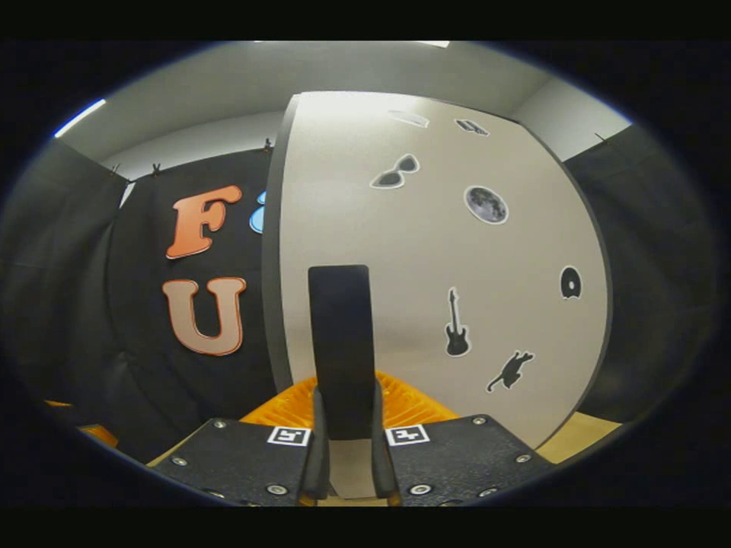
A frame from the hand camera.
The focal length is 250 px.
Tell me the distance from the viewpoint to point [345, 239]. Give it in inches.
6.7 inches

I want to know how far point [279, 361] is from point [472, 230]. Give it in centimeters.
19.1 centimeters

